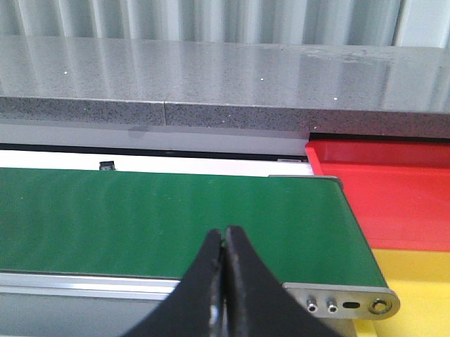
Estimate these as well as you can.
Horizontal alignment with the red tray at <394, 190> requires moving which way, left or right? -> right
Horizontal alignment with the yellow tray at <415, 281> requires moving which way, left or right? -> right
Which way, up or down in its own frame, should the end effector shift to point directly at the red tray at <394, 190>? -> down
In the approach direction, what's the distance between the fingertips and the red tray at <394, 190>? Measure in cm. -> 33.7
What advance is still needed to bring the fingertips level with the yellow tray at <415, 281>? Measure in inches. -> 6.9
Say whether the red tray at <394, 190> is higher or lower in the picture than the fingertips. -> higher
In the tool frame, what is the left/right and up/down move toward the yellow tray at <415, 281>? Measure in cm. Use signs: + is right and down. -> [17.9, 15.3]
